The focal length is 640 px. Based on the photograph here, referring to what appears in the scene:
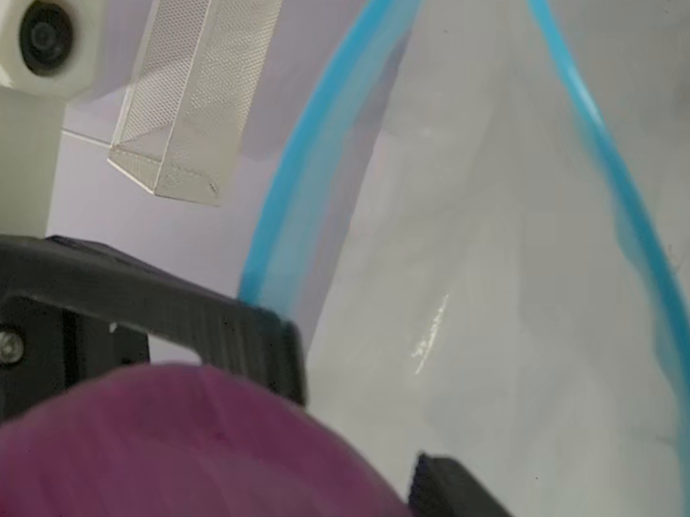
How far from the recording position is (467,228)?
1.449 ft

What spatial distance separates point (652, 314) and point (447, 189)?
18.6 centimetres

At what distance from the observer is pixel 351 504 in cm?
7.7

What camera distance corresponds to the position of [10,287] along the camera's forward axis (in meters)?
0.131

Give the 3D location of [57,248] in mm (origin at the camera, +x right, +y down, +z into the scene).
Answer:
(-64, -1, 137)

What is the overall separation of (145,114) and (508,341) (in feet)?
1.175

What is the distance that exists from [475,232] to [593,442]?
142 mm

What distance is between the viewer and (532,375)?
0.360m

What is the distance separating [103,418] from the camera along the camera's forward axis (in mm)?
71

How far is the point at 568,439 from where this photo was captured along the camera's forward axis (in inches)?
13.07

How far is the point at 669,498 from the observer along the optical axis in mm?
285

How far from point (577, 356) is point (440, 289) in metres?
0.128

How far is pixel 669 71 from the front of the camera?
32.1 cm

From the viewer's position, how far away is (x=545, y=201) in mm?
377

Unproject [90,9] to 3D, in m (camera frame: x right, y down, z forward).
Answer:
(-0.070, -0.065, 0.164)

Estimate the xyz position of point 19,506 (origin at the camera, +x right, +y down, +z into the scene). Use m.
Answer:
(-0.032, 0.023, 0.062)
